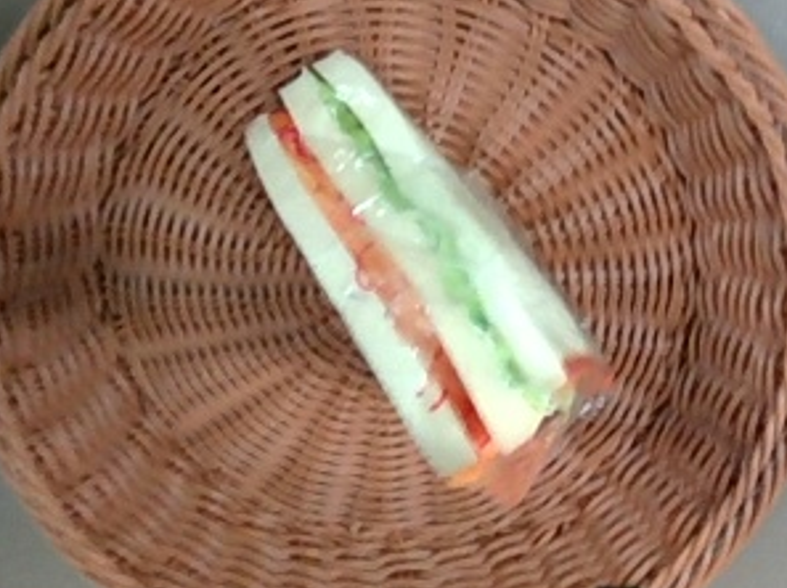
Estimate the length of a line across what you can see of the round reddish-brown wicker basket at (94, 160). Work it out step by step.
Physical size ~ 28.8 cm
Edges: (9, 475), (773, 61)
Size in pixels = sqrt((773 - 9)**2 + (475 - 61)**2) = 869 px
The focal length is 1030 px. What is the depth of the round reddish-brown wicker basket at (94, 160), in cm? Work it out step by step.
Distance from the camera = focal length * physical size / size in pixels = 1030 * 28.8 / 869 = 34.1 cm
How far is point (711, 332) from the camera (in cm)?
36.8
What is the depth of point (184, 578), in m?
0.378
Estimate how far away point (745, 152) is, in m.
0.327
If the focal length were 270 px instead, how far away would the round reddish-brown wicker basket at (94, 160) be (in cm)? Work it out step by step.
Distance from the camera = focal length * physical size / size in pixels = 270 * 28.8 / 869 = 8.9 cm
